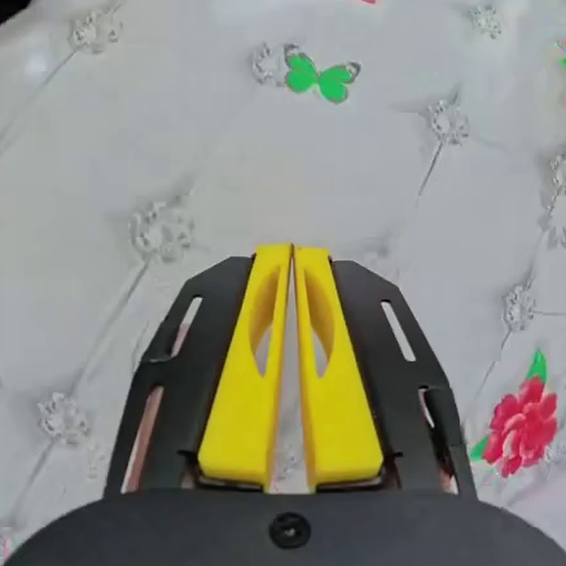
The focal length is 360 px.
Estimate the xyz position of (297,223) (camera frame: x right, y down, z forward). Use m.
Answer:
(0.009, -0.039, 0.236)

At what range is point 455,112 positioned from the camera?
252mm

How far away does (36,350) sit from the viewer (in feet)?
0.690

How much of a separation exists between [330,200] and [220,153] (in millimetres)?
79

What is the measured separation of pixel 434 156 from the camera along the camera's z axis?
0.250 metres

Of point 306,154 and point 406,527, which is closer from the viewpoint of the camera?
point 406,527

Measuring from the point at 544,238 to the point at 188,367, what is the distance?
31.9 cm

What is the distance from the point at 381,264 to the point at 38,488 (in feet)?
0.987

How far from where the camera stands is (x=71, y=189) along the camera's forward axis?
211 mm

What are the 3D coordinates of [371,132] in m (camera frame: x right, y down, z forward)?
(0.063, -0.107, 0.242)

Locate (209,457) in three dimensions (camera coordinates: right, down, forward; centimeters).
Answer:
(-1.4, 3.4, 6.5)

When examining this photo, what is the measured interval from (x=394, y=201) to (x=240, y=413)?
21.1 cm

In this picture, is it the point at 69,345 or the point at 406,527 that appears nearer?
the point at 406,527

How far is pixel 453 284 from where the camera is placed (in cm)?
25.5

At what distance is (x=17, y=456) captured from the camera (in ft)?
0.686

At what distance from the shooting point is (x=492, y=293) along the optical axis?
261mm

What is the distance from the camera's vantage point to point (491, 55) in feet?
0.845

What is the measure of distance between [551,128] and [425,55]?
0.149 metres

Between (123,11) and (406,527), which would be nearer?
(406,527)

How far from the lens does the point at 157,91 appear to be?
8.53 inches

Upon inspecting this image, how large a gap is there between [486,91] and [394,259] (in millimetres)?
178
